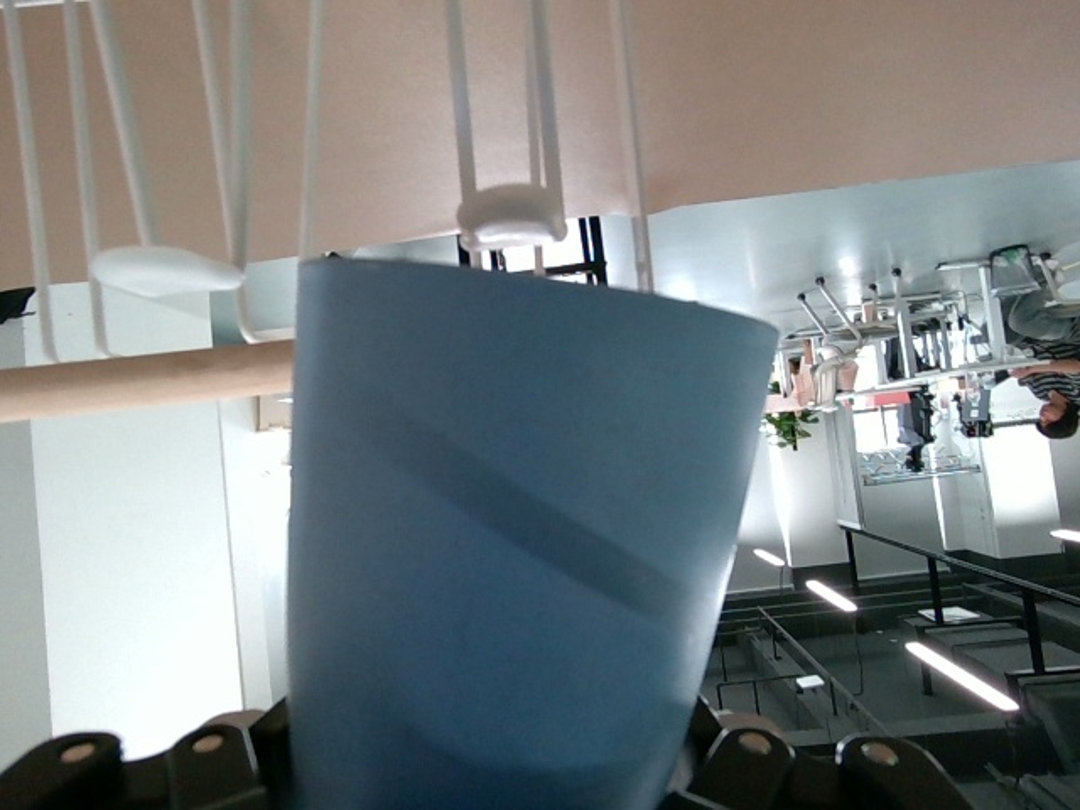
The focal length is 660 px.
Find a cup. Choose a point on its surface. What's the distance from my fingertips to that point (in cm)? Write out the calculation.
Where the fingertips would meet: at (504, 659), depth ≈ 16.4 cm
Cup: at (523, 451), depth ≈ 7.8 cm
Ahead = object depth - fingertip depth = 7.8 - 16.4 = -8.6 cm
Right of the fingertips ≈ 0.8 cm
Down from the fingertips ≈ -5.8 cm
Distance = √(ahead² + right² + down²) = √((-8.6)² + 0.8² + (-5.8)²) = 10.4 cm
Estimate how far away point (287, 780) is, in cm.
9.1
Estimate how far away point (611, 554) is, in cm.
8.4
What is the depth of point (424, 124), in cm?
38.0
